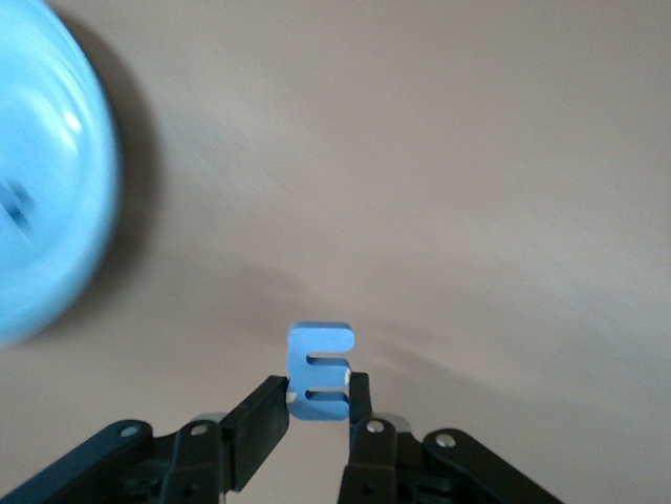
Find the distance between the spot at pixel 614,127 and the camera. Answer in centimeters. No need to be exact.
20 centimeters

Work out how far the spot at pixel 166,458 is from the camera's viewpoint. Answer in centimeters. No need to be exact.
10 centimeters

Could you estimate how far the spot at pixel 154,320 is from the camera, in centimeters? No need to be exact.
23 centimeters

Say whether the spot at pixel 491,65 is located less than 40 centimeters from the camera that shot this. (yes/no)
yes

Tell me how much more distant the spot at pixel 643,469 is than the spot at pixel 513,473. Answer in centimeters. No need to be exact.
12 centimeters

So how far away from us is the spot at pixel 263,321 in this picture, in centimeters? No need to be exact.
23 centimeters

